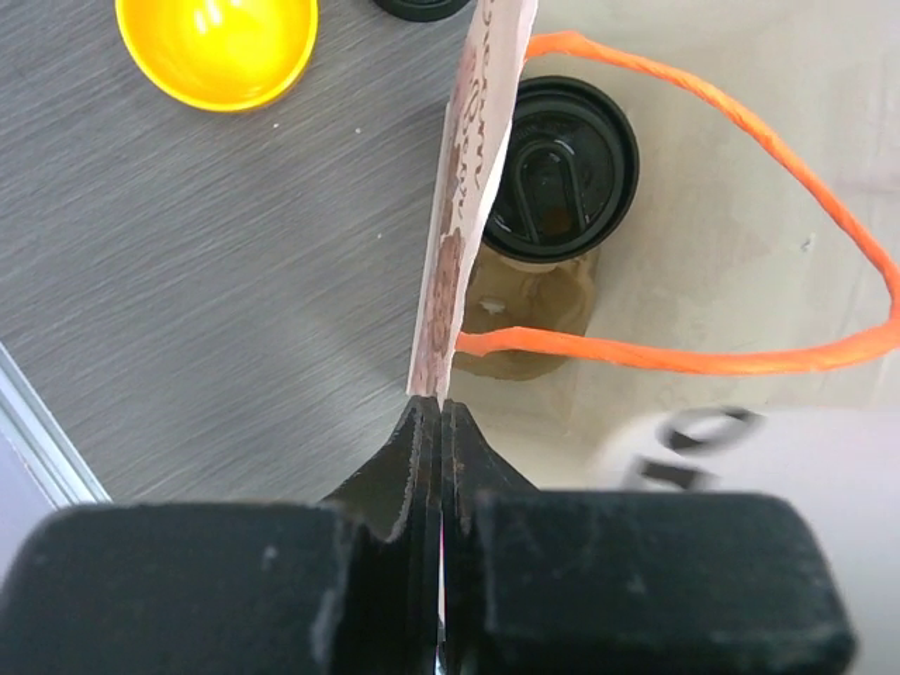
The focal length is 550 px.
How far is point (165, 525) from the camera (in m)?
0.033
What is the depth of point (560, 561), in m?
0.032
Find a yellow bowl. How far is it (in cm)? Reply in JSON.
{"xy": [220, 55], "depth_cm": 34.8}
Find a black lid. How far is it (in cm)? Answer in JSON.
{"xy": [570, 172], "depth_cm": 27.5}
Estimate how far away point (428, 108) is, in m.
0.382
